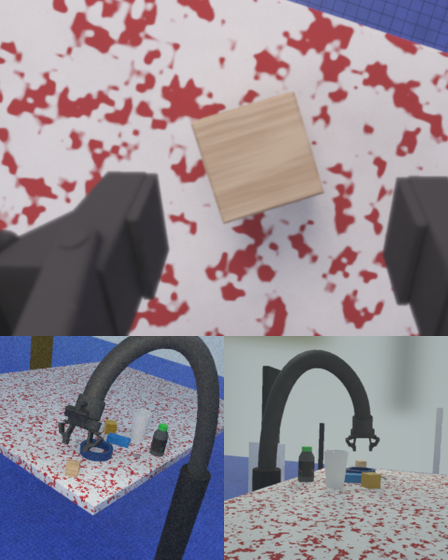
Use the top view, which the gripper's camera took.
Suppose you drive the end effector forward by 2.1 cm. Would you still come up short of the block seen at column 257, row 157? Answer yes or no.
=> Yes
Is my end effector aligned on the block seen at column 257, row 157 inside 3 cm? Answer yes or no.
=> Yes
